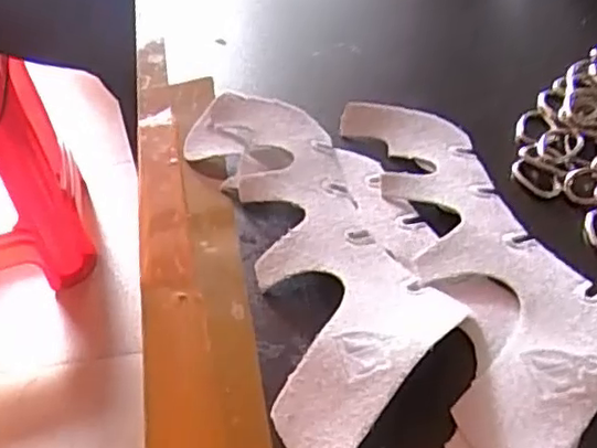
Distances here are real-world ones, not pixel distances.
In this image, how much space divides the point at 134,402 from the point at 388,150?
0.93m

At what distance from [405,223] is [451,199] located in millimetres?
25

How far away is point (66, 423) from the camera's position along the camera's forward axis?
3.720 feet

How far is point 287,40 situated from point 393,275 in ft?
2.34

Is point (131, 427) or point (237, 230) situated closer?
point (237, 230)

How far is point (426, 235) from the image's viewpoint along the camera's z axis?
314 mm

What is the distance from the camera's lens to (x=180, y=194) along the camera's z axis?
1.170ft

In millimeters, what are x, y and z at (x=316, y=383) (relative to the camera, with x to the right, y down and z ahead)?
(6, 56, 246)

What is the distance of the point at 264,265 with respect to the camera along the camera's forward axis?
11.83 inches

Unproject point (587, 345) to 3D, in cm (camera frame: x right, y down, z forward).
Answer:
(10.5, 4.5, 26.0)

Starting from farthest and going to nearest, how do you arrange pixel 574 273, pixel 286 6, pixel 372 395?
1. pixel 286 6
2. pixel 574 273
3. pixel 372 395

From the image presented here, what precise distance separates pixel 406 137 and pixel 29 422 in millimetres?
978

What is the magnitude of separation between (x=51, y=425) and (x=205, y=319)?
95.8cm

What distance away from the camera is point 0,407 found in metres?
1.14

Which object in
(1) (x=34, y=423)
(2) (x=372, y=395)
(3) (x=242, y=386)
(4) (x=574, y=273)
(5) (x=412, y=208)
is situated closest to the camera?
(2) (x=372, y=395)

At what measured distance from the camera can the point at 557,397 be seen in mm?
244

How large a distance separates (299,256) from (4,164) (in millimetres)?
1060

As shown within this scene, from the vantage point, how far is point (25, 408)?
1.14m

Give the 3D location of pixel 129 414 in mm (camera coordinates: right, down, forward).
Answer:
(-285, 321, 1153)

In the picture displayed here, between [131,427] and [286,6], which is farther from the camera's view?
[131,427]

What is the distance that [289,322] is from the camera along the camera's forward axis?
284mm

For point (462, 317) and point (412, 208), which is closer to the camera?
point (462, 317)

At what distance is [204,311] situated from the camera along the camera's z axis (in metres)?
0.29
